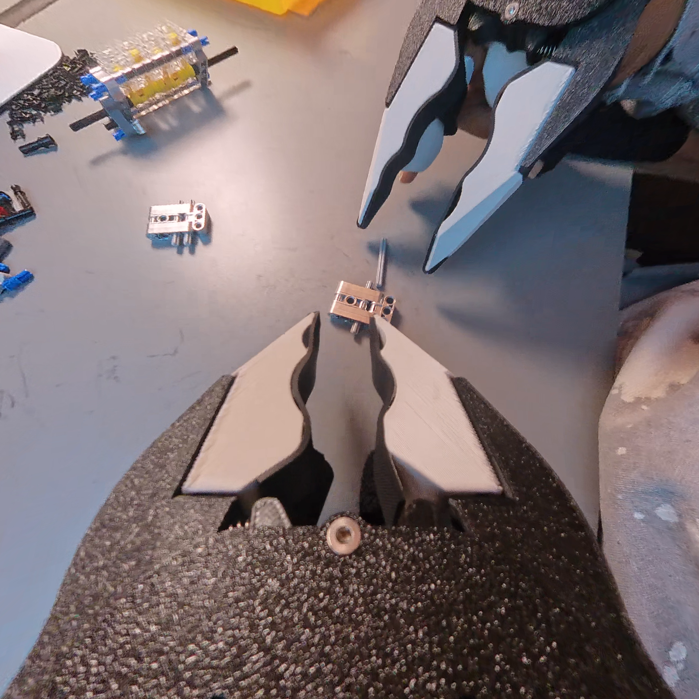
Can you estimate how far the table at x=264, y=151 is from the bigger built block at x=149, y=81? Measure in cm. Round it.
About 10 centimeters.
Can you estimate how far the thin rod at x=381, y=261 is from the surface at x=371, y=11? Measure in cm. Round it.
About 33 centimeters.
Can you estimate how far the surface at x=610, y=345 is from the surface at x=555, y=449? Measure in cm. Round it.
About 8 centimeters.
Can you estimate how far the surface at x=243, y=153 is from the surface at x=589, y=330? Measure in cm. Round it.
About 29 centimeters.
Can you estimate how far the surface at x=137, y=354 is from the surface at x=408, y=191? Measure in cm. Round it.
About 22 centimeters.
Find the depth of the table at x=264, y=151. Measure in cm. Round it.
The depth is 24 centimeters.
